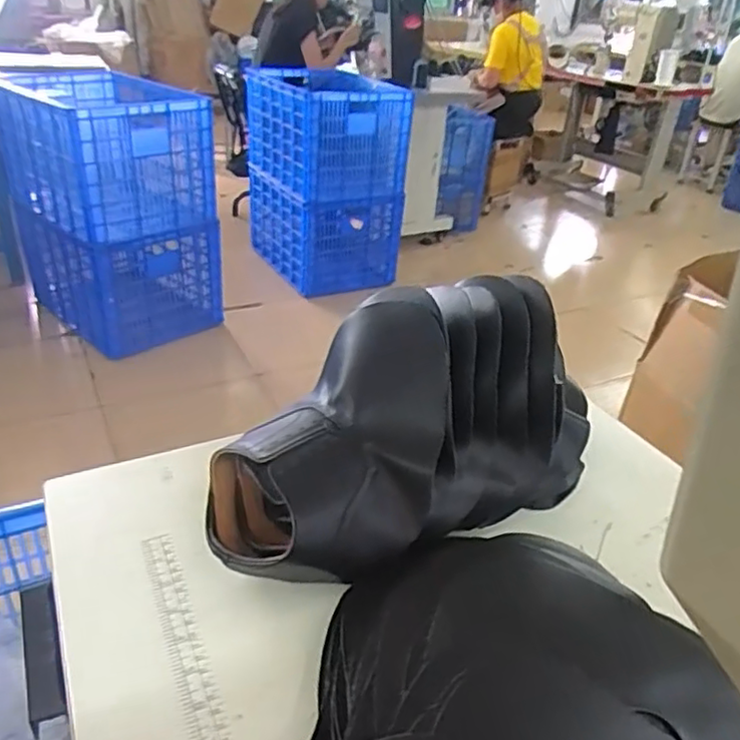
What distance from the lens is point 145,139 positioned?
1959 mm

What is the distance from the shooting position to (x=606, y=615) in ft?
1.253

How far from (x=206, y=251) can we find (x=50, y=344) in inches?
24.37

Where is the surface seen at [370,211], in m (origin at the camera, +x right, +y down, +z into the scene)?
(0.002, -0.645, 2.639)

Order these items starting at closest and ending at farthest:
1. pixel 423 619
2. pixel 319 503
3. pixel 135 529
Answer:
pixel 423 619 < pixel 319 503 < pixel 135 529

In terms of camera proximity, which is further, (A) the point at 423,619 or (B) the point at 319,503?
(B) the point at 319,503

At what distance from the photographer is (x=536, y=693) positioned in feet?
1.104

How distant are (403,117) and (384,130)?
86 mm

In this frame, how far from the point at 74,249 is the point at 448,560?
210.5 centimetres

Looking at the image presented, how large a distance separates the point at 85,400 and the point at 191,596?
1632 mm

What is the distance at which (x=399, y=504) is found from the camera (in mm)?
452

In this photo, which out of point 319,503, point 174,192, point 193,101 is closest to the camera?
point 319,503

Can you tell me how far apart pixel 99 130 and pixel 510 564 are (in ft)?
6.295

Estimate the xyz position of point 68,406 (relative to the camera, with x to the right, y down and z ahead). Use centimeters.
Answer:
(-88.9, 10.8, 191.9)

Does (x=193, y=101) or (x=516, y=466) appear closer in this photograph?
(x=516, y=466)

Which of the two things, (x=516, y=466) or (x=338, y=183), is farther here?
(x=338, y=183)

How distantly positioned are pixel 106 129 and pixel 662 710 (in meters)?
2.009

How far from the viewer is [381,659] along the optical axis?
1.204 ft

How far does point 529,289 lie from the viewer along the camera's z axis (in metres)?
0.499

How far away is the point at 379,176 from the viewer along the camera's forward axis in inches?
100.16

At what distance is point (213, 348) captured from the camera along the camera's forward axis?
2.179 meters

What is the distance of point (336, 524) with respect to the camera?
430mm

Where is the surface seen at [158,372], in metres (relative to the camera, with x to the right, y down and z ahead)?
(-0.689, 0.008, 2.122)
